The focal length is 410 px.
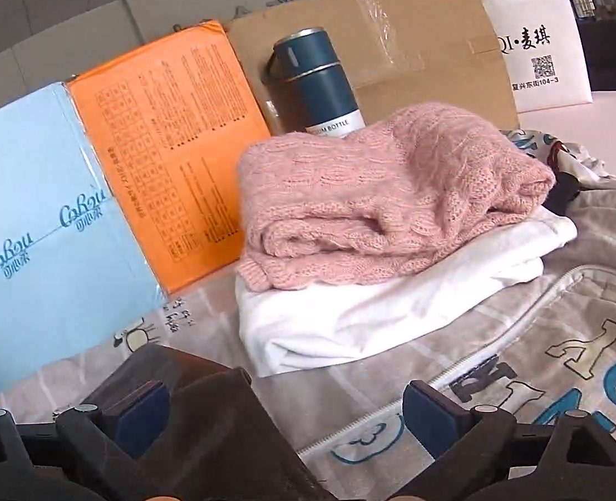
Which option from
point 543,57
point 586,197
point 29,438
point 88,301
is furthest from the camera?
point 543,57

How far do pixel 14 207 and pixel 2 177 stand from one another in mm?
33

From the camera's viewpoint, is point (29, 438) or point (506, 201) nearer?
point (29, 438)

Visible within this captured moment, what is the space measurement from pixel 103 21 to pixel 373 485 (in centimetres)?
433.3

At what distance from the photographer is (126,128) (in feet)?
1.425

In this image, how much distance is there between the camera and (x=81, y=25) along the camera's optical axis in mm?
3127

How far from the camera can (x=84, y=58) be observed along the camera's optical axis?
126.51 inches

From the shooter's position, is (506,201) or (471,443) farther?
(506,201)

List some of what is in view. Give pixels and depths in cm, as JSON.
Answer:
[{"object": "pink sweater", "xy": [386, 195], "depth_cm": 26.6}]

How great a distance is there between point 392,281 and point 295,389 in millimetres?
98

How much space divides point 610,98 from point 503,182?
2.289 feet

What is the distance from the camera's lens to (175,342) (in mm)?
292

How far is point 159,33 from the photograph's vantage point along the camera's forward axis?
346.3cm

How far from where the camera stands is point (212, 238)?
49.6 centimetres

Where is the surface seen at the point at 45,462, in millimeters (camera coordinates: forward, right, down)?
(68, -57, 45)

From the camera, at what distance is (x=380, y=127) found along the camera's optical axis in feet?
1.139

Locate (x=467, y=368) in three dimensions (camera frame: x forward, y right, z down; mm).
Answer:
(195, 82, 58)

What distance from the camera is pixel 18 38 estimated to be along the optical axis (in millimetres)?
2785
